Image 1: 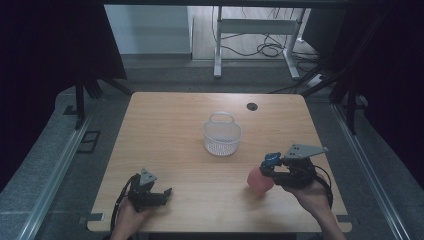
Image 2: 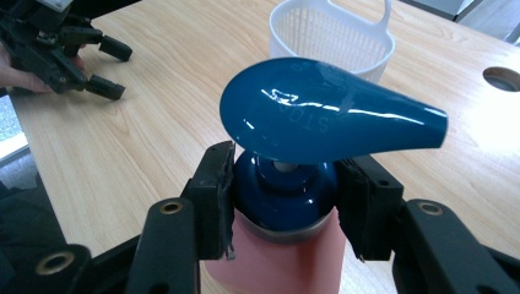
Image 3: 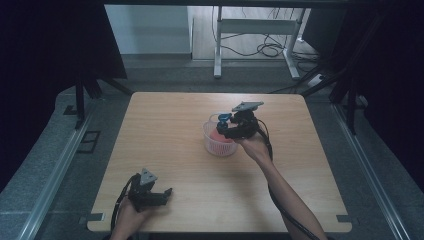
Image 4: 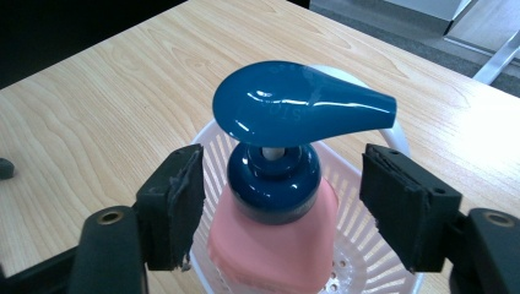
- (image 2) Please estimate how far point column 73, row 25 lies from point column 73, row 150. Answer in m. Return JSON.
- {"answer_m": 0.17}
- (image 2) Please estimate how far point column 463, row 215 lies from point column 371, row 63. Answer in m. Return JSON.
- {"answer_m": 0.17}
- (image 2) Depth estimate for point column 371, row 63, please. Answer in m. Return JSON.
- {"answer_m": 0.28}
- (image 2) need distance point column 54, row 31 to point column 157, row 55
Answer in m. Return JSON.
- {"answer_m": 0.13}
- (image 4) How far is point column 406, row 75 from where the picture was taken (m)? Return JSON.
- {"answer_m": 0.32}
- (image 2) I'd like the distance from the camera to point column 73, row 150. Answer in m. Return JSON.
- {"answer_m": 0.31}
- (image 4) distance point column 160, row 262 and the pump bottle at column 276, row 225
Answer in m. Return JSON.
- {"answer_m": 0.05}
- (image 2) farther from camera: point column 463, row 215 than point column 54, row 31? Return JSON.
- {"answer": false}
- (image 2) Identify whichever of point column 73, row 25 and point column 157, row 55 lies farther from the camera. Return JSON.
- {"answer": "point column 157, row 55"}
